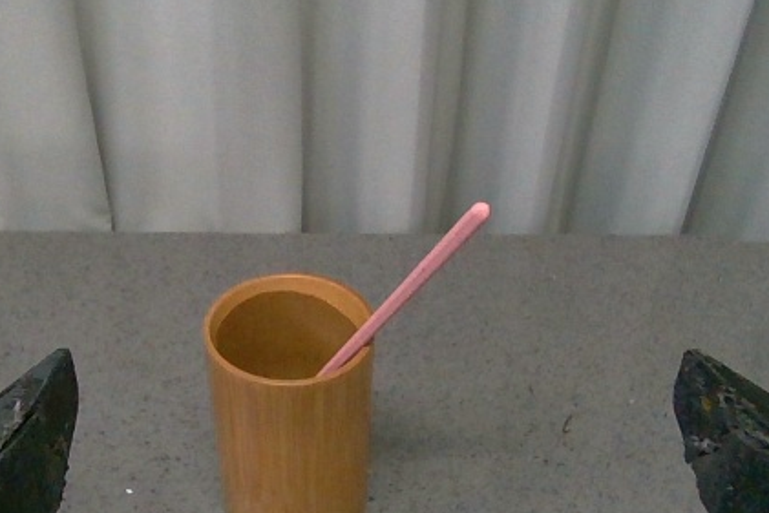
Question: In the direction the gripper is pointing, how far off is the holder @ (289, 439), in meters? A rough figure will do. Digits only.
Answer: 0.16

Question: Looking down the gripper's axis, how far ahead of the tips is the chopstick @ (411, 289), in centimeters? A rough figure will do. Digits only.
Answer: 17

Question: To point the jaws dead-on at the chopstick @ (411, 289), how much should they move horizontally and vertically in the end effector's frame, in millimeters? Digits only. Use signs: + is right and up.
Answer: 37, -111

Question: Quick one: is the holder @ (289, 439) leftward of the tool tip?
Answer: Yes.

